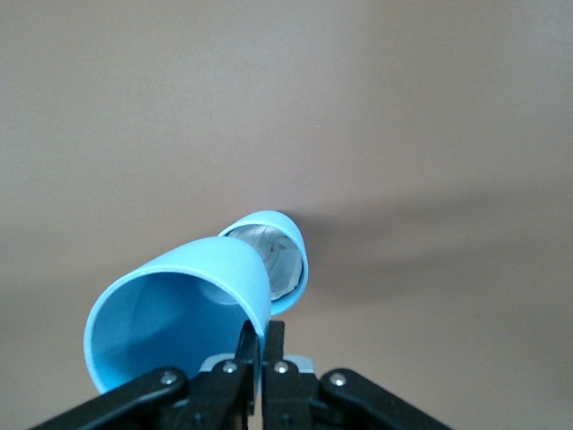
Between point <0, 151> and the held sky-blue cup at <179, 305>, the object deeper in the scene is point <0, 151>.
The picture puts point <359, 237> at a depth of 361 mm.
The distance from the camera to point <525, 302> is 362 mm.
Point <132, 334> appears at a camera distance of 177 mm.
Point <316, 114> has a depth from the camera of 340 mm.
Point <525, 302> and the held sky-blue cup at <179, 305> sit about 350 mm from each other.
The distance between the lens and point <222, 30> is 330 mm.
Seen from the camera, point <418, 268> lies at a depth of 363 mm.
